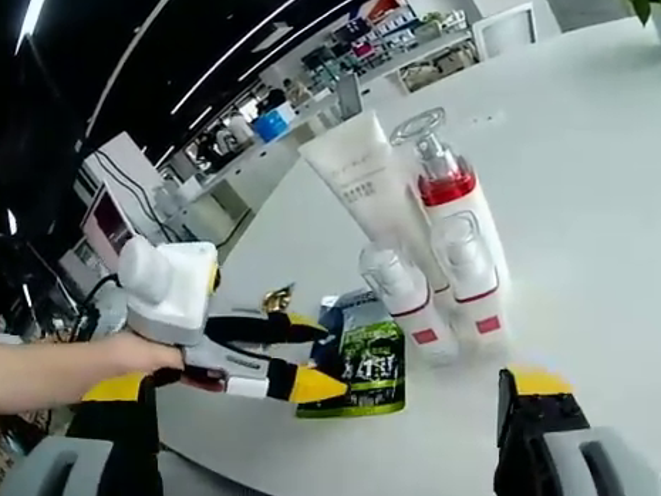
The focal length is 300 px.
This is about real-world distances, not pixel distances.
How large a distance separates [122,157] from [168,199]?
1.20m

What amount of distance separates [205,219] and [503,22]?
3.54 m

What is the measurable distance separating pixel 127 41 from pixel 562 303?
11.765 feet

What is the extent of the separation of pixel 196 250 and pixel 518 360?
253 mm

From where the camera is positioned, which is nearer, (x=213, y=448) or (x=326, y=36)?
(x=213, y=448)

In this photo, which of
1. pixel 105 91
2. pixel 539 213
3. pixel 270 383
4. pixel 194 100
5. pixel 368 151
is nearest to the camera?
pixel 368 151

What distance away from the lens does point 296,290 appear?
443 mm

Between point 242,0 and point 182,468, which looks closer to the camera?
point 182,468

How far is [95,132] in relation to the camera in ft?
10.21

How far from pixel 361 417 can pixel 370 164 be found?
0.20 metres

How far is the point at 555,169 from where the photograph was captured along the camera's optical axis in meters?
0.28

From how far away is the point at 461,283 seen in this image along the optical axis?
0.15 m

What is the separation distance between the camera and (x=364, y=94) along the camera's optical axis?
6.804ft

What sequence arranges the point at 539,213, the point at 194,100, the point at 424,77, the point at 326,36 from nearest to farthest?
1. the point at 539,213
2. the point at 424,77
3. the point at 326,36
4. the point at 194,100

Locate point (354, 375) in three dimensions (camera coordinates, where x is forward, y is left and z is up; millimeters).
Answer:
(261, -23, -119)

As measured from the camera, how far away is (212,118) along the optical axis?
16.006ft

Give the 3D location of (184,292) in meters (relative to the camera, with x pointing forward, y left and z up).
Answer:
(0.187, 0.101, -0.031)

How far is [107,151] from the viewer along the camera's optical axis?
3342 millimetres

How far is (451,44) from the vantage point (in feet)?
6.15

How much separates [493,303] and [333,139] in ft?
0.47

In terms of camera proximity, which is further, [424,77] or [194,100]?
[194,100]

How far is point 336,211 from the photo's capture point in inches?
22.46

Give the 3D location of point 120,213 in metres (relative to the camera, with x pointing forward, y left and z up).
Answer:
(0.561, 0.482, 0.077)
